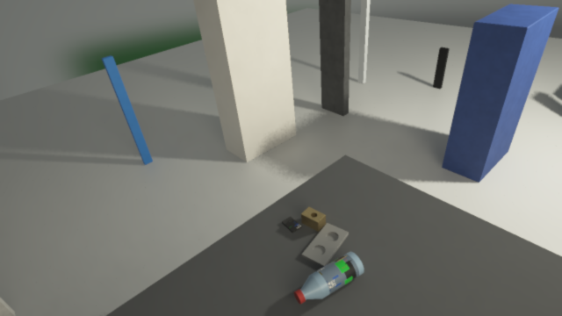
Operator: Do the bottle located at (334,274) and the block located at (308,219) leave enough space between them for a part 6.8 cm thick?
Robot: yes
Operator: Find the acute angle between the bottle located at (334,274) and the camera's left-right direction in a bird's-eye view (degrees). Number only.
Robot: 30
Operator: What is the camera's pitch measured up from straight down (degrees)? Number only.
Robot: 55
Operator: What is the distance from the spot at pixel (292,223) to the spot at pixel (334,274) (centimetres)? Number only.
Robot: 24.4
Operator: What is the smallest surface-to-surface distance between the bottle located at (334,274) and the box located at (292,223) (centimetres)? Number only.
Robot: 16.9
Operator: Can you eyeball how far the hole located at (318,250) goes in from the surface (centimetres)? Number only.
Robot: 0.4
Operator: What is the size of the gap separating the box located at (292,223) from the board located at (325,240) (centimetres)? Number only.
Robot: 5.8
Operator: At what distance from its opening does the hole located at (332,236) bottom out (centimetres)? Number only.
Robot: 0.8
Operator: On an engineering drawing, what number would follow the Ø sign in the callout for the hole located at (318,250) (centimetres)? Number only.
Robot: 3.5
